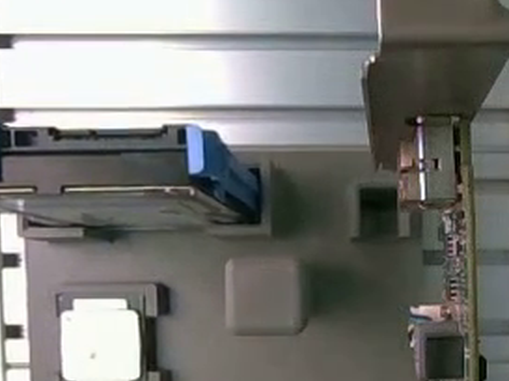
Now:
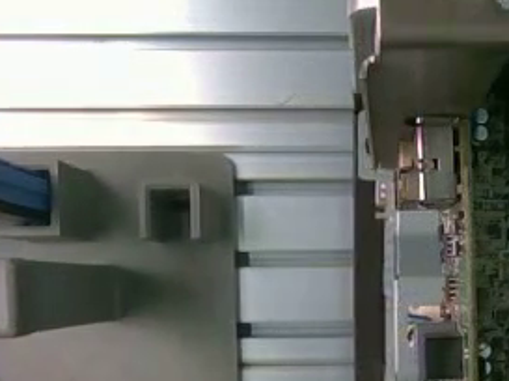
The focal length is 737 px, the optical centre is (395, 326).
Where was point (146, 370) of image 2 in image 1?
[334, 368]
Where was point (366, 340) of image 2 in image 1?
out of view
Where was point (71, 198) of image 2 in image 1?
[275, 197]
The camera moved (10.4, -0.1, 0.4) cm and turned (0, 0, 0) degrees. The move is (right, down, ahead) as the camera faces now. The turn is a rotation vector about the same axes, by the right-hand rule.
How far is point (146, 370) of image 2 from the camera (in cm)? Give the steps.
In image 1: (334, 368)
Lens distortion: small
Corrected for the turn = (334, 368) rotated by (0, 0, 0) degrees = (334, 368)
Shift in x = 334 − 146 = 188 px
Pixels from centre = 334 − 395 = -61 px
Depth = (focal length × move right − pixels from centre × move ahead) ÷ shift = (737 × 10.4 − (-61) × 0.4) ÷ 188 = (7664.8 − (-24.4)) ÷ 188 = 7689.2 ÷ 188 = 40.9 cm
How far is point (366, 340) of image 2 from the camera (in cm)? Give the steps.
In image 1: out of view, so can't triangulate
Estimated depth ≈ 39.7 cm
